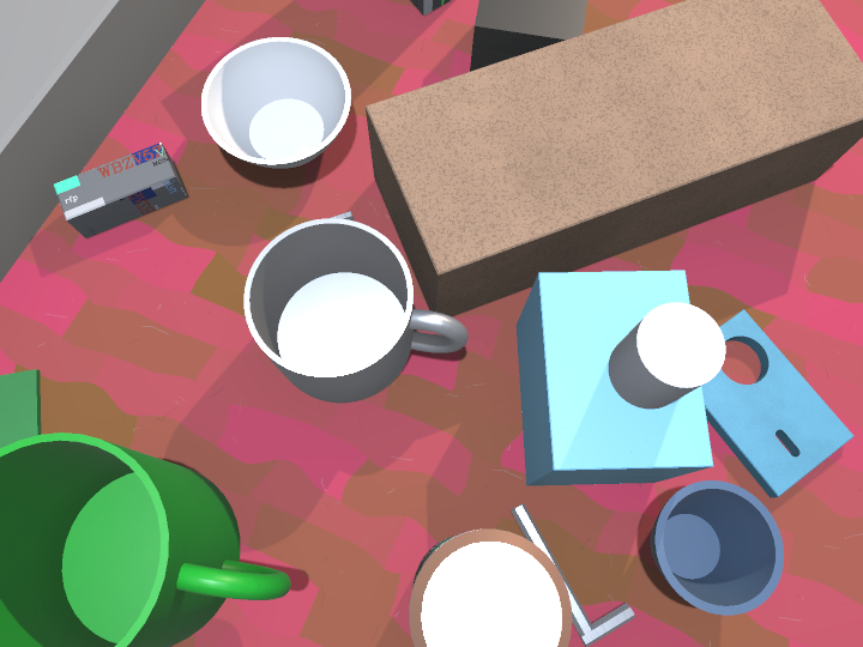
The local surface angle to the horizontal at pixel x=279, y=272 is 89°.
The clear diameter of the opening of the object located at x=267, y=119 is 0.08 m.
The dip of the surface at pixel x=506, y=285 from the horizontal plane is 90°.
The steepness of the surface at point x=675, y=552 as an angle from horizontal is 0°.
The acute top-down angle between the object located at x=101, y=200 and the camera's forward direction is 62°.
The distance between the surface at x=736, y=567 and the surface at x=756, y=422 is 0.08 m.
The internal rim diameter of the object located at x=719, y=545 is 0.05 m.
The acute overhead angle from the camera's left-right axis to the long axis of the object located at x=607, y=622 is 62°.
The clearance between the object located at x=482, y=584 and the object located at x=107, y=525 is 0.05 m.
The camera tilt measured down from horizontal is 72°.
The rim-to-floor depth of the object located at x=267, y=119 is 0.03 m.
